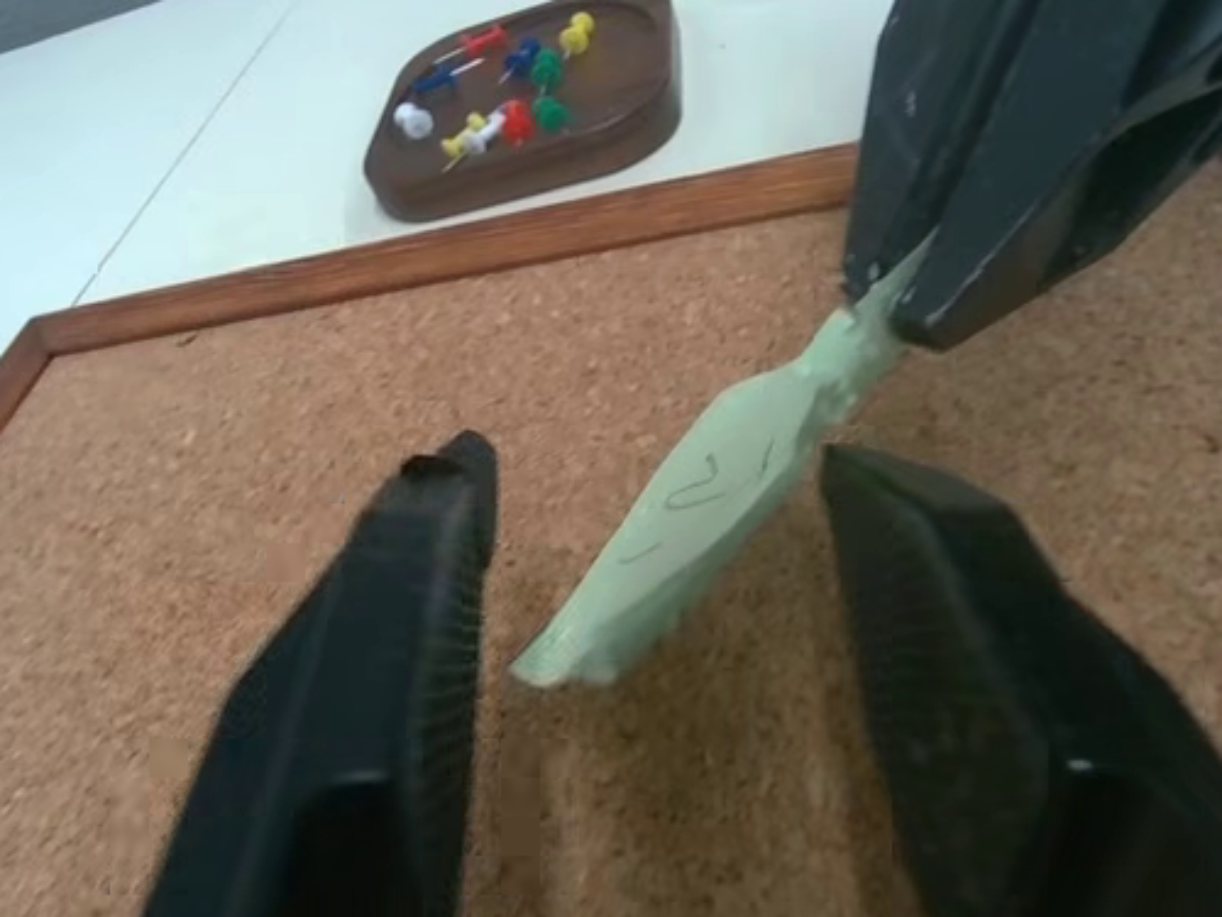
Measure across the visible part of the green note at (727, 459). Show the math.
Real span: about 1.3 cm
Opposite edges: (691, 428), (776, 502)
Apparent span = sqrt((776 - 691)^2 + (502 - 428)^2) = 113 px
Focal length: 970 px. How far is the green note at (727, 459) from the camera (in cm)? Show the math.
Depth = focal length * real span / apparent span = 970 * 1.3 / 113 = 11.2 cm
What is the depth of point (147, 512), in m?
0.187
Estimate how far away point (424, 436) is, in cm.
17.5
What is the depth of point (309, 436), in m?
0.187
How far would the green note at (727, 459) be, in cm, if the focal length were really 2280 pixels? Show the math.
Depth = focal length * real span / apparent span = 2280 * 1.3 / 113 = 26.2 cm
